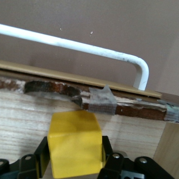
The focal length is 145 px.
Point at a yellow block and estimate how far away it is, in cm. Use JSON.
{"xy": [73, 143], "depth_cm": 13.5}
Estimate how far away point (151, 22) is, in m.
0.266
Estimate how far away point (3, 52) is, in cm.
25.5
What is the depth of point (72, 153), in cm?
13.6
